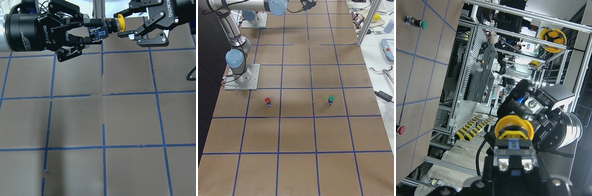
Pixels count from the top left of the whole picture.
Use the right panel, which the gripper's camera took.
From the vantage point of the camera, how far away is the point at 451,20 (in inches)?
47.00

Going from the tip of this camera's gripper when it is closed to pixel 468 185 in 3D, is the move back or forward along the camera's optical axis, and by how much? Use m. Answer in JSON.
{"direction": "back", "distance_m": 0.035}

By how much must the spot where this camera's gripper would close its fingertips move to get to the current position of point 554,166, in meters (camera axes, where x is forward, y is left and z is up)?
(0.229, -0.109, -0.084)

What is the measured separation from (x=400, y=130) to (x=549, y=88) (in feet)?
2.40

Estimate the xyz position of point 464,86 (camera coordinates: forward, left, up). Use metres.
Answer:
(1.991, 0.306, 0.126)

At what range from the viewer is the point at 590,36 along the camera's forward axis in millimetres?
1189

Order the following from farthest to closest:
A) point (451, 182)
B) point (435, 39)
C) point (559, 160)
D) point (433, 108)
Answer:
point (451, 182) → point (433, 108) → point (435, 39) → point (559, 160)

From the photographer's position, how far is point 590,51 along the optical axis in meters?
1.22

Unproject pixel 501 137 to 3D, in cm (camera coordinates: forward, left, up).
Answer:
(17.8, -0.7, -3.8)

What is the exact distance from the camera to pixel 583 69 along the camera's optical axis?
124.6cm

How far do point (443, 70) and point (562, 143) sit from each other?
1.14 metres

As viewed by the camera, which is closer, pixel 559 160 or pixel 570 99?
pixel 570 99

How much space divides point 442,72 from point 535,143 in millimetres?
1130

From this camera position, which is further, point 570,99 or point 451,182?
point 451,182

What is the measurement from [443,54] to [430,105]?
1.118 feet

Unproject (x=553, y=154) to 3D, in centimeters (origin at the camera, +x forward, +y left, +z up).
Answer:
(38.9, -12.4, -11.8)

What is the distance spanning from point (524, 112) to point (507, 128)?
2.5 centimetres

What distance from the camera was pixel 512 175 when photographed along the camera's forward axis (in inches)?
5.02

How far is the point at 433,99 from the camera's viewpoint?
126.3 cm

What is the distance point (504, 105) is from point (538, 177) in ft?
0.74

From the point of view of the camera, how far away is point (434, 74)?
1165 millimetres

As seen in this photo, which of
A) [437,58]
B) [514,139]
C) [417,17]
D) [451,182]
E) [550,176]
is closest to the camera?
[550,176]

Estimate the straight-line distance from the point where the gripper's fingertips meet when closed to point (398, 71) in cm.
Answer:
78.6

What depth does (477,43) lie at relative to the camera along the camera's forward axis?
2.02 meters

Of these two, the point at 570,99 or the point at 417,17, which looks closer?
the point at 570,99

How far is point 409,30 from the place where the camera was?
799 millimetres

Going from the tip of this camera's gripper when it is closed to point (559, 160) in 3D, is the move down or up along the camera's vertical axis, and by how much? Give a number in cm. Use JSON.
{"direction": "down", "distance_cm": 7.1}
